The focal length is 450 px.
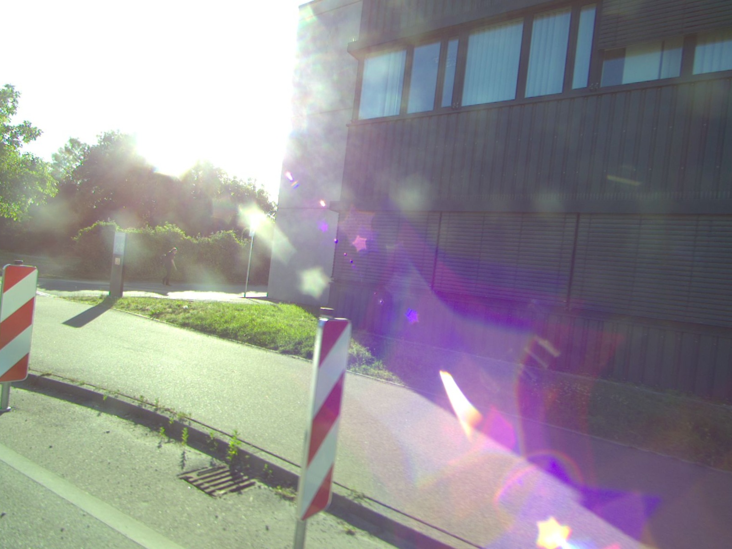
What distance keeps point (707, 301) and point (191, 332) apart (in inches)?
348

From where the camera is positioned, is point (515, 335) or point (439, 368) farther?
point (515, 335)

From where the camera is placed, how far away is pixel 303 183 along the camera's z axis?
57.2ft

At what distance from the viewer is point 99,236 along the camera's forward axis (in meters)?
21.5

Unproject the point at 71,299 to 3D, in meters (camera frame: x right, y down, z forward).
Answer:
(-8.77, 0.72, 13.43)

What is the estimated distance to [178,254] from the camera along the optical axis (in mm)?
24758

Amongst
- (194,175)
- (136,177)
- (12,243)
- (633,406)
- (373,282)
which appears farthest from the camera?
(12,243)

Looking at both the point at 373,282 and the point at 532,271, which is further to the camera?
the point at 373,282

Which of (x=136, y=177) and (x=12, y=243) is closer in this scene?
(x=136, y=177)

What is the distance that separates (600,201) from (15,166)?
25.2 metres

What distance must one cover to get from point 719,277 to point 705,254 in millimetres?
356

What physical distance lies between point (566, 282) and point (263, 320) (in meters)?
5.96

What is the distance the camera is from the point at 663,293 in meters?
6.67

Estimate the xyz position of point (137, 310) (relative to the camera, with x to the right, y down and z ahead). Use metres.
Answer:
(-5.64, 0.87, 11.10)

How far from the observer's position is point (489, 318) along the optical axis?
8292mm

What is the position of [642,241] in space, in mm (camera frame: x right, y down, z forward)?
(4199, -477, 6878)

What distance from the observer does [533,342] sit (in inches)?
307

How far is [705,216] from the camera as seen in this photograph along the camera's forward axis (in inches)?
255

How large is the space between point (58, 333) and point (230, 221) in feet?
128

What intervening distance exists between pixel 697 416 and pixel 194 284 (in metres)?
23.2

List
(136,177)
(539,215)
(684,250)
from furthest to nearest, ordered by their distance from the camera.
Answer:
(136,177) → (539,215) → (684,250)

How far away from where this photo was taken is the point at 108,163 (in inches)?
2267

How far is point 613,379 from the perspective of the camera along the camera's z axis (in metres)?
7.04
